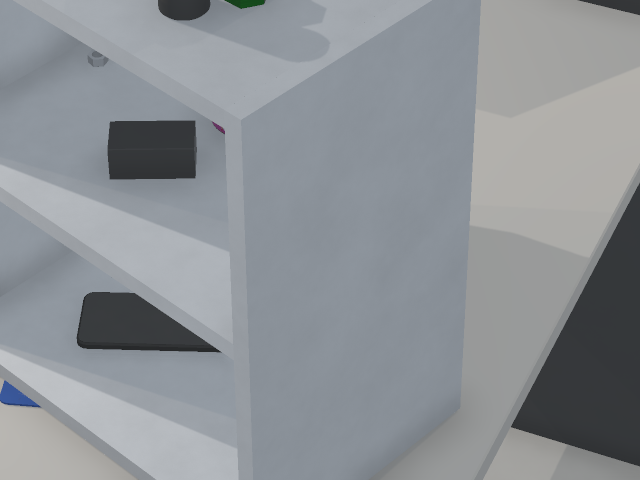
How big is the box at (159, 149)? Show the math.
Physical size ≈ 7.4 cm
Edges: (107, 150), (196, 149)
Apparent size = √((196 - 107)² + (150 - 149)²) = 89 px
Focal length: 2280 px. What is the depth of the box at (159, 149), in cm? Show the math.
Depth = focal length · physical size / apparent size = 2280 · 7.4 / 89 = 189.6 cm
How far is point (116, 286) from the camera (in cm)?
216.8
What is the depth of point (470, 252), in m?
2.23
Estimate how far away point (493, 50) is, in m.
2.49
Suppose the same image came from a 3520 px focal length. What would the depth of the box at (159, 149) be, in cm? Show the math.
Depth = focal length · physical size / apparent size = 3520 · 7.4 / 89 = 292.7 cm
